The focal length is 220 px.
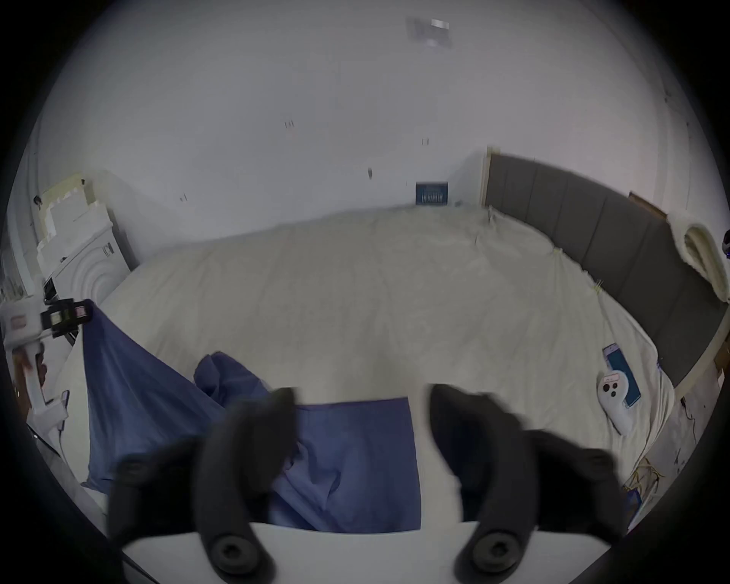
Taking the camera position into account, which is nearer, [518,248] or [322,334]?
[322,334]

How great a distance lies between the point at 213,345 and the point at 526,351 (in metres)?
0.603

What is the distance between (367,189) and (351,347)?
826 millimetres

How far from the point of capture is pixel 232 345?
368mm

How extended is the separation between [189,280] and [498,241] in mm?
1042

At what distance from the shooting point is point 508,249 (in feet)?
1.820

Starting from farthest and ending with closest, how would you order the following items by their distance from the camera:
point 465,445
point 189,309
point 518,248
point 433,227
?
point 433,227 > point 518,248 > point 189,309 > point 465,445

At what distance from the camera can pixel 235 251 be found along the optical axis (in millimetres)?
732

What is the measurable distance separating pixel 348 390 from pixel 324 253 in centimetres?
43.1

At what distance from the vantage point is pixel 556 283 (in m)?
0.412

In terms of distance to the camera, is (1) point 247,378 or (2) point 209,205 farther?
(2) point 209,205

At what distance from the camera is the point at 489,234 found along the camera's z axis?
643 mm

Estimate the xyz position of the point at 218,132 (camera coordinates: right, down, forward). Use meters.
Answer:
(-0.674, -0.733, 0.656)

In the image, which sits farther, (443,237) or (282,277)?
(443,237)

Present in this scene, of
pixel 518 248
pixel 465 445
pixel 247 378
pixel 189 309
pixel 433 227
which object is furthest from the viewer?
pixel 433 227

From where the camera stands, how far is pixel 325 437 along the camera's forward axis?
237 mm

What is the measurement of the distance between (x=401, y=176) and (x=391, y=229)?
390mm

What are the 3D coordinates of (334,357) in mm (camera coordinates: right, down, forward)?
(-51, 107, 343)

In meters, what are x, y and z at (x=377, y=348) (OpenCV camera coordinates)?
(0.020, 0.094, 0.352)

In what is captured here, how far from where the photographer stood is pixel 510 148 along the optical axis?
0.834 meters

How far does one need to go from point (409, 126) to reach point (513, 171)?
1.627ft

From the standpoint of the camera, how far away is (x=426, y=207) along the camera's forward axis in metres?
0.898

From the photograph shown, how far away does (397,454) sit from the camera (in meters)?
0.219
